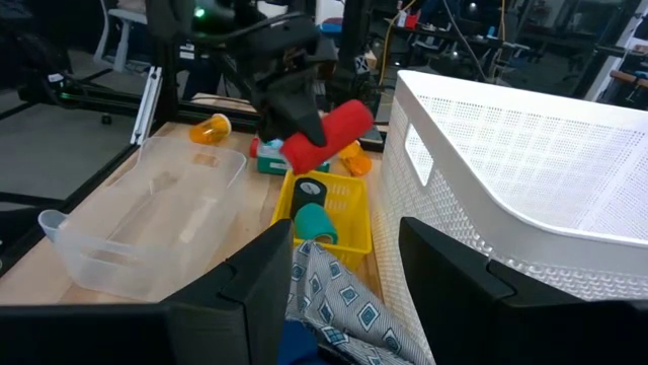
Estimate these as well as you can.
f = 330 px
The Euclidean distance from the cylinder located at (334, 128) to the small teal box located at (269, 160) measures 230 millimeters.
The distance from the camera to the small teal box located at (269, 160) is 548 millimeters.
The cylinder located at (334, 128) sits 341 millimeters from the camera.
